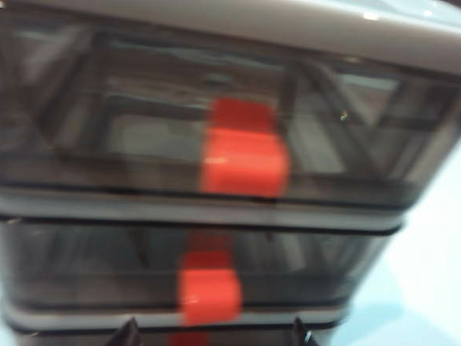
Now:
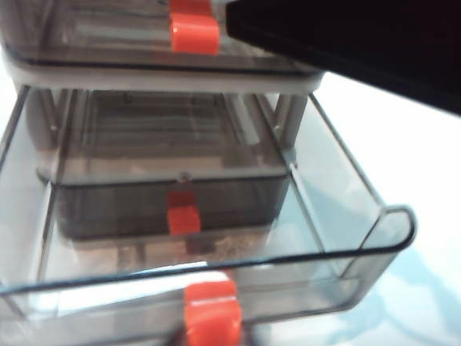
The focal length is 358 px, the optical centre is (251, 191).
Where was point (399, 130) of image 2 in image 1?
[451, 223]
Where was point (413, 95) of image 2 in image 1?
moved
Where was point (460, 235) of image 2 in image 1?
out of view
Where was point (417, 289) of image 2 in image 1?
out of view
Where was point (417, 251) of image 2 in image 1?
out of view
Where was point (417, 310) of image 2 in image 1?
out of view
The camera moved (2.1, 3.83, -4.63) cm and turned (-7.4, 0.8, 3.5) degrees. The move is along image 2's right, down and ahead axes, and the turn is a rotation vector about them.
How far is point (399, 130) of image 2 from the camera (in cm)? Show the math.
Match in image 1: (451, 223)
Lens distortion: small
Corrected for the turn = (451, 223) rotated by (7.4, -0.8, -3.5) degrees = (444, 165)
Shift in x = 444 − 399 = 45 px
Pixels from centre = 444 − 251 = 193 px
Depth = (focal length × move right − pixels from centre × move ahead) / shift = (358 × 2.1 − 193 × (-4.63)) / 45 = (751.8 − (-893.59)) / 45 = 1645.39 / 45 = 36.6 cm
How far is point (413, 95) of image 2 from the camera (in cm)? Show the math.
Match in image 1: it moved, so can't triangulate
Estimated depth ≈ 11.2 cm
